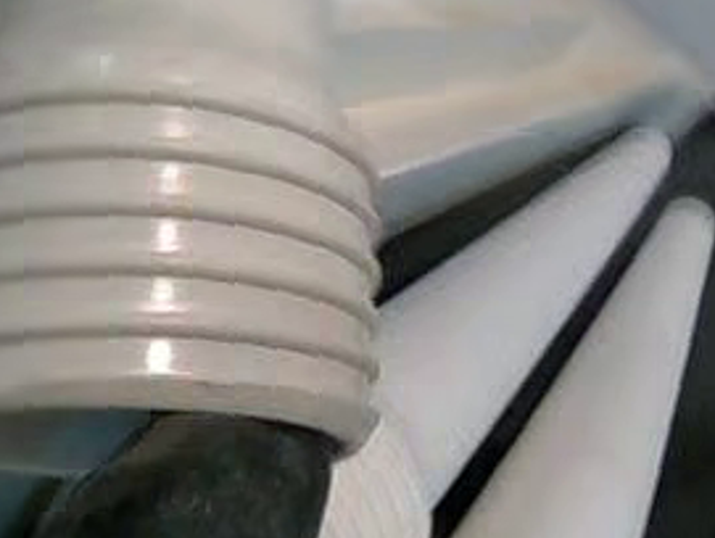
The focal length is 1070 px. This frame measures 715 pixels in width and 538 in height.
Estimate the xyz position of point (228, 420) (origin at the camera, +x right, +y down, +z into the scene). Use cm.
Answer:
(-0.9, 1.0, 7.7)

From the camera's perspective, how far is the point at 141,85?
3.09 inches

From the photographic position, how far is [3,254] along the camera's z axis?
0.08 m

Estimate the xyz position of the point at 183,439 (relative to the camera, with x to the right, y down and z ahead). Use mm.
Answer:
(-12, 12, 78)

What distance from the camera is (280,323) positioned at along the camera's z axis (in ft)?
0.26

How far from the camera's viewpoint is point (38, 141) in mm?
78

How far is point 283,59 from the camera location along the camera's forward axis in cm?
8.5

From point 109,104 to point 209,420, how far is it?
0.076 feet

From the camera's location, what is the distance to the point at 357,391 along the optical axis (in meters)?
0.08

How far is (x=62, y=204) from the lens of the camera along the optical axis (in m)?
0.08

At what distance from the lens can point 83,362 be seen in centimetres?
7.6

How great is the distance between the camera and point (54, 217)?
78mm

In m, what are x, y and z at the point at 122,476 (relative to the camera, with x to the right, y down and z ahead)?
(-0.015, 0.014, 0.076)
